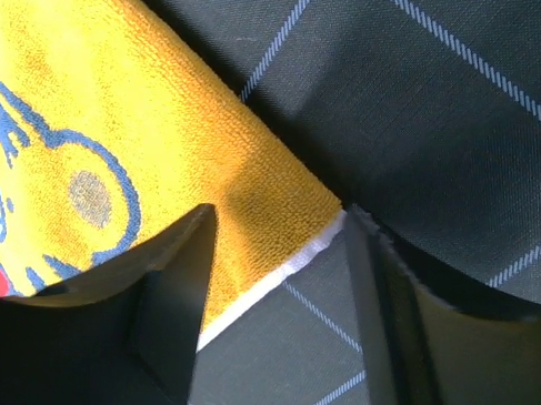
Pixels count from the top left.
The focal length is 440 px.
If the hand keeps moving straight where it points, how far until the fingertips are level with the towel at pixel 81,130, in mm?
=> 41
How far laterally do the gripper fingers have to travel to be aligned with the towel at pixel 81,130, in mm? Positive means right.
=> -82
